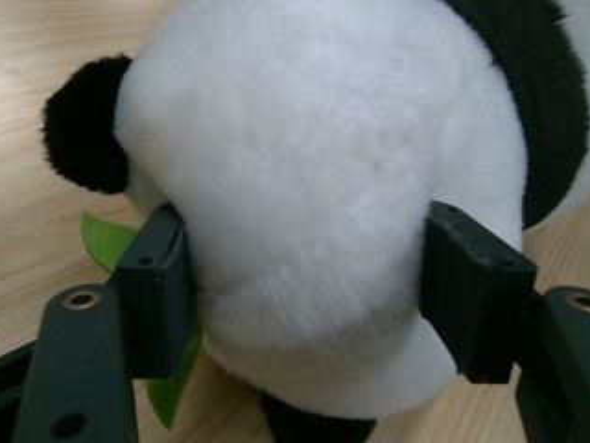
Question: the spot at pixel (546, 303) vs the spot at pixel (423, 102), which is further away
Use a full sentence.
Answer: Seen from the camera, of the spot at pixel (546, 303) and the spot at pixel (423, 102) the further one is the spot at pixel (423, 102).

Question: Which is at a greater distance from the camera, the spot at pixel (299, 220) or the spot at pixel (327, 405)? Use a full sentence.
Answer: Of the pair the spot at pixel (299, 220) and the spot at pixel (327, 405), the one farther out is the spot at pixel (327, 405).

Question: Who's farther from the camera here, the spot at pixel (231, 115) or the spot at pixel (10, 76)? Use a full sentence.
Answer: Between the spot at pixel (231, 115) and the spot at pixel (10, 76), the more distant from the lens is the spot at pixel (10, 76).

Question: At what distance from the camera does the spot at pixel (205, 314) appear (centimetres)? Use a full sentence.
Answer: The scene depth at the spot at pixel (205, 314) is 8.9cm.

